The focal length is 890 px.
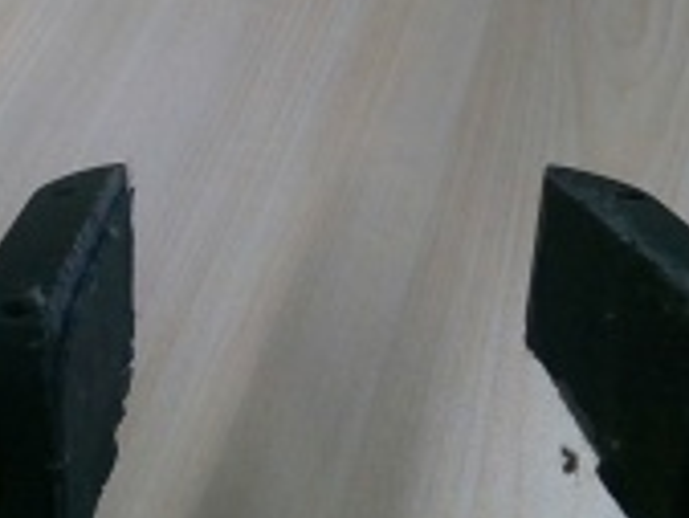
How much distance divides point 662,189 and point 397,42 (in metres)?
0.071

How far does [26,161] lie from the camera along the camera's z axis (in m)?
0.193

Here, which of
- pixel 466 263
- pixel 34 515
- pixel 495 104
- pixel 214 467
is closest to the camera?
pixel 34 515

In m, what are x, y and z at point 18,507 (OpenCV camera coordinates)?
(-0.028, 0.021, 0.076)

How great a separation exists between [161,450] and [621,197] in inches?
4.18

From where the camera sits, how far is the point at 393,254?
0.635ft

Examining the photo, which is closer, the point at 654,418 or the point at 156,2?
the point at 654,418

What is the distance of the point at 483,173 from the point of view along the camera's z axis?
20.6 cm

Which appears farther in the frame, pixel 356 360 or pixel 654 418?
pixel 356 360

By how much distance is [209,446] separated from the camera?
0.170 metres

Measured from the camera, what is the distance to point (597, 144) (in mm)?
213

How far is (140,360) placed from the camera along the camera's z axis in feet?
0.578

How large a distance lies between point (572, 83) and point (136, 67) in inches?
4.22

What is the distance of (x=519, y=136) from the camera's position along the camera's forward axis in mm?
212

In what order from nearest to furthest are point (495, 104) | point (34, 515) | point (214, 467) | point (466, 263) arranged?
point (34, 515), point (214, 467), point (466, 263), point (495, 104)

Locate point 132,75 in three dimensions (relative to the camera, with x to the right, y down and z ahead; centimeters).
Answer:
(-5.1, -4.4, 20.7)

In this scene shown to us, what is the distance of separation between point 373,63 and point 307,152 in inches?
1.25

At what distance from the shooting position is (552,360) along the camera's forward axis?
0.103m

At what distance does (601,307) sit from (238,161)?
0.122 m

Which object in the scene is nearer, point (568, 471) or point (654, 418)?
point (654, 418)

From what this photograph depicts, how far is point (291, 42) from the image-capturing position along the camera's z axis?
21.7cm

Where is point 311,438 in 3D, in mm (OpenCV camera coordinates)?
(-7, 34, 174)

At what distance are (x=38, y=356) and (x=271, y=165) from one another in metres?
0.132
